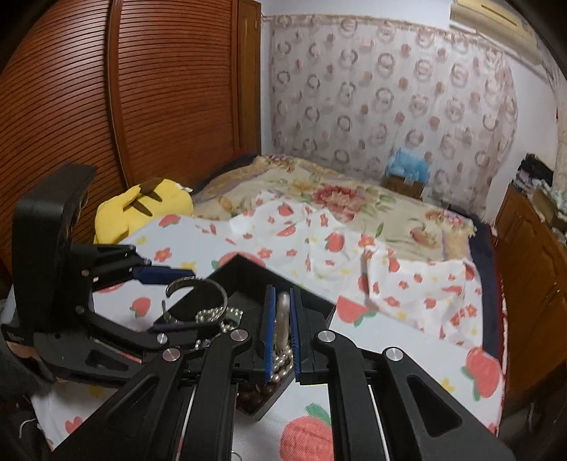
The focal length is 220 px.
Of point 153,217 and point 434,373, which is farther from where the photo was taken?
point 153,217

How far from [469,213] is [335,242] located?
1575 millimetres

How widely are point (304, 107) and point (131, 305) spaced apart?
81.60 inches

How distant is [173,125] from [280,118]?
4.726 feet

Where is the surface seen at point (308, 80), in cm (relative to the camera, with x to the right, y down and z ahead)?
(23.5, -144.3, 159.1)

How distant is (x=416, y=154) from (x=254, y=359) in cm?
198.4

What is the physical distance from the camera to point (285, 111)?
1899 mm

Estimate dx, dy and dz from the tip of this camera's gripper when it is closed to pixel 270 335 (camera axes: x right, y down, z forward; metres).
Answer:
(-0.006, 0.003, -0.046)

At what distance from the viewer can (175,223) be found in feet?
1.313

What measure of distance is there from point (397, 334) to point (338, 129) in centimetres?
192.0

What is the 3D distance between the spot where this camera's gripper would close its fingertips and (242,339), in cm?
5.5

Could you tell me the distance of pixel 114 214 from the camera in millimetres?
513

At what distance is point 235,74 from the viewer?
3.090 feet

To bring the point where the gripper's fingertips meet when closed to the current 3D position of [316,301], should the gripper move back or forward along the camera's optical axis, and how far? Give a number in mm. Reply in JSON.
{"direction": "forward", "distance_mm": 72}

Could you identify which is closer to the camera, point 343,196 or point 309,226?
point 309,226

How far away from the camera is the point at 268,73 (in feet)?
5.631

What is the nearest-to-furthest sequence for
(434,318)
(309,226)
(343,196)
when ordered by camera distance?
(434,318)
(309,226)
(343,196)

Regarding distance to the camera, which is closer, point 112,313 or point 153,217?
point 112,313

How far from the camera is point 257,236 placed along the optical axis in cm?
75.7

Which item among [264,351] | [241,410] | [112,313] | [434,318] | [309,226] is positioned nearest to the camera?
[264,351]

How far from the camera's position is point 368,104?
57.97 inches

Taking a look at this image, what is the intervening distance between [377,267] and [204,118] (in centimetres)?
103.2

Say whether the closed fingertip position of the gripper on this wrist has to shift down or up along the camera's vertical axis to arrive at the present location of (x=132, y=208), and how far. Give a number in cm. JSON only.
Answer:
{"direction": "up", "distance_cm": 13.5}

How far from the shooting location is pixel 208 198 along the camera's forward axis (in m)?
0.916

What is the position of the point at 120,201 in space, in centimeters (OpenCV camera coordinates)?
(-51.2, -11.9, 54.4)

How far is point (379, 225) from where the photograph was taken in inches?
35.22

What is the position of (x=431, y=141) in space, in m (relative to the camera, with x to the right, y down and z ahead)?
(1.226, -0.806, 1.356)
